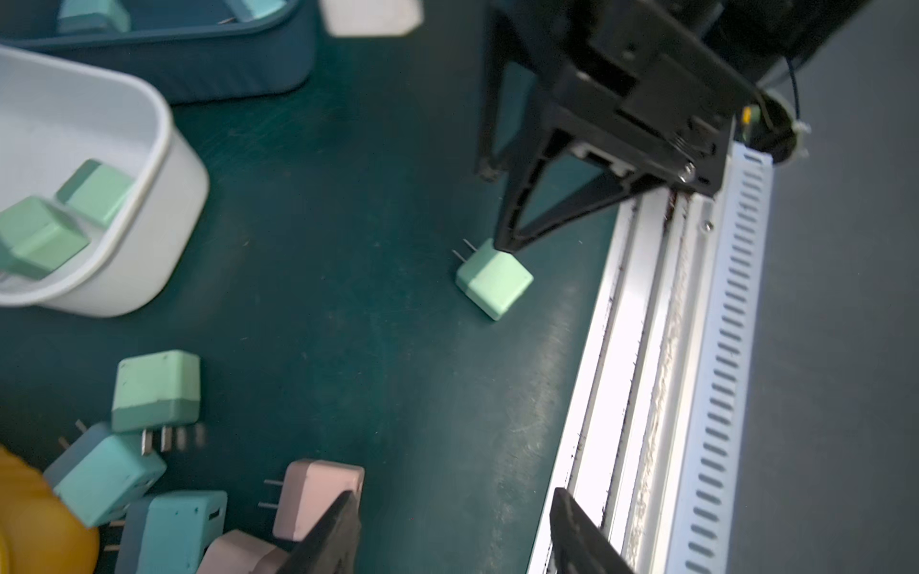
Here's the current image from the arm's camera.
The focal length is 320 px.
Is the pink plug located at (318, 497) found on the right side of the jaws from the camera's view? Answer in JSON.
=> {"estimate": false}
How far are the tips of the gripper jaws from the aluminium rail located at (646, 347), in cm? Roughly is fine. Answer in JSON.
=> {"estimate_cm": 22}
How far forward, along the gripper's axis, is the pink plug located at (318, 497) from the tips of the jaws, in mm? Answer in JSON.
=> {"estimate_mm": 62}
